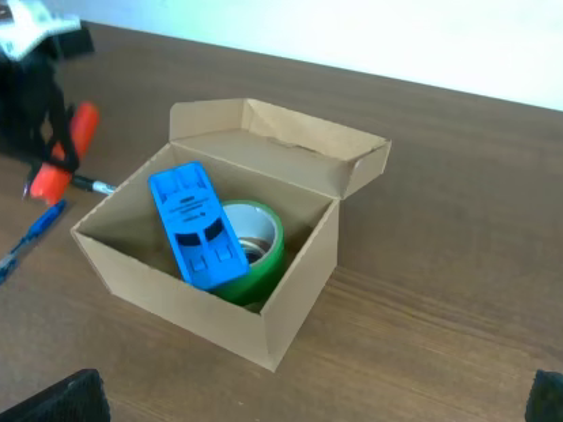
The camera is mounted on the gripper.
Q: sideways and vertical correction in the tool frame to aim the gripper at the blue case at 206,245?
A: The alignment correction needed for the blue case at 206,245 in the end effector's frame is 10.0 centimeters left and 9.7 centimeters down.
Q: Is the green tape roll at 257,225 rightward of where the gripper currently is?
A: No
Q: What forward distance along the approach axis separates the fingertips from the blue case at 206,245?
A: Around 26.4 centimeters to go.
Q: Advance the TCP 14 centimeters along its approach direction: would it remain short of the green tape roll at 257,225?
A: Yes
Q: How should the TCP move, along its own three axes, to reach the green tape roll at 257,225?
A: Shift 6.4 centimeters left, 10.3 centimeters down and 32.1 centimeters forward.
